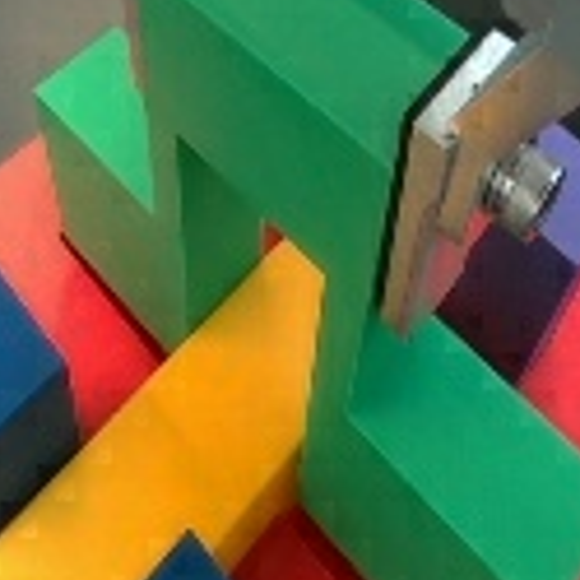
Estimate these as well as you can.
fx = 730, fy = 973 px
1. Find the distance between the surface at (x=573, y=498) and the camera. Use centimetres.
It's 14.7 cm away.
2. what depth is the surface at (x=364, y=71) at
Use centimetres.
That's 12.1 cm.
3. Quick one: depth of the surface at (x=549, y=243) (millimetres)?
187 mm.
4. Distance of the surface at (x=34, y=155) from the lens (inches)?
Somewhere near 9.9 in.
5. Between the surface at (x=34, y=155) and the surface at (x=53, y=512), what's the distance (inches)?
It's about 4.7 in.
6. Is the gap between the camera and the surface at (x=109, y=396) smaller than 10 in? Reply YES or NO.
YES
